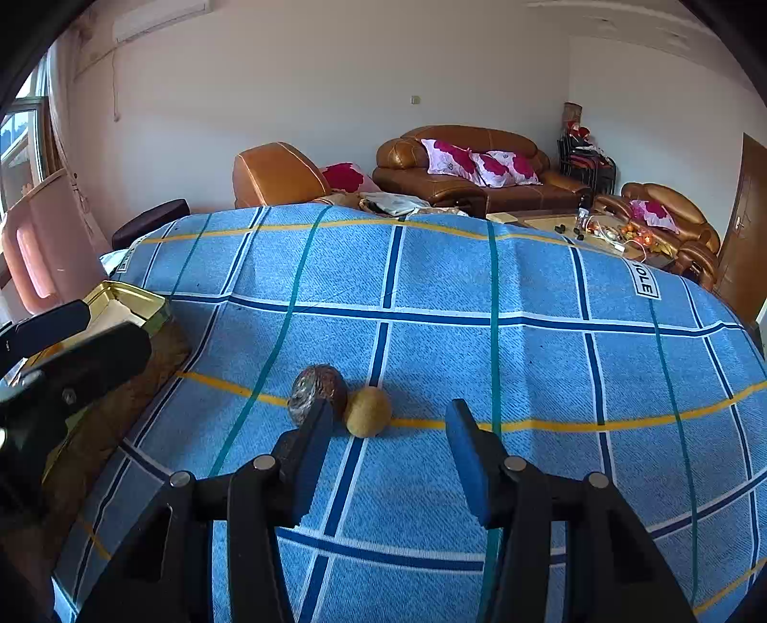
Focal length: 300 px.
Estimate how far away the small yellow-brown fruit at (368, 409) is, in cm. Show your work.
Real size ≈ 2.8 cm
Edges: (368, 386), (368, 437)
Size in pixels = 437 - 386 = 51 px
Depth = focal length · real size / size in pixels = 300 · 2.8 / 51 = 16.5 cm
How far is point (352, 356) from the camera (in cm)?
20.4
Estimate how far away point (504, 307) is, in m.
0.201
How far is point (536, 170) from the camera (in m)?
2.480
